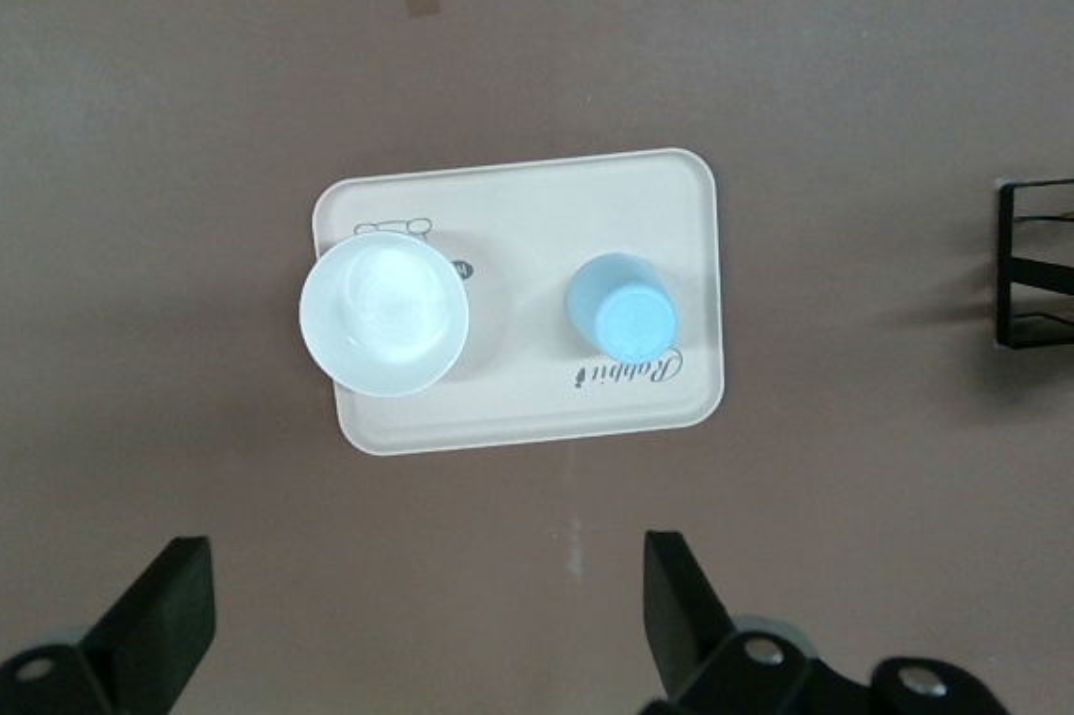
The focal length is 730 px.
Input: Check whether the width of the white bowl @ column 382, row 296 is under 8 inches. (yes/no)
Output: yes
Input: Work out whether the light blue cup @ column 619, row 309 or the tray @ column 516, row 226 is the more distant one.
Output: the tray
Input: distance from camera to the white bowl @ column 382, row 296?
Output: 55.2 centimeters
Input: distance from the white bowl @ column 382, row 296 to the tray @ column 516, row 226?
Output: 11.5 centimeters
